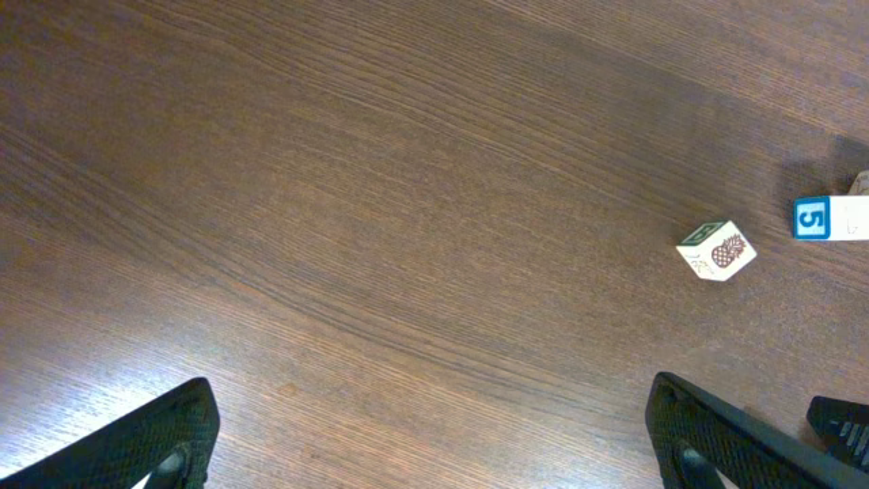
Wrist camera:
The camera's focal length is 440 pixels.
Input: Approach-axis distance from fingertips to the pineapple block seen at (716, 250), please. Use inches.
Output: Around 7.7 in
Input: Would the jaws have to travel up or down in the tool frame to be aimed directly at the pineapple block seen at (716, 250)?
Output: Down
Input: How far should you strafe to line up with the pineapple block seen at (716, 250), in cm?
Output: 19.1 cm right
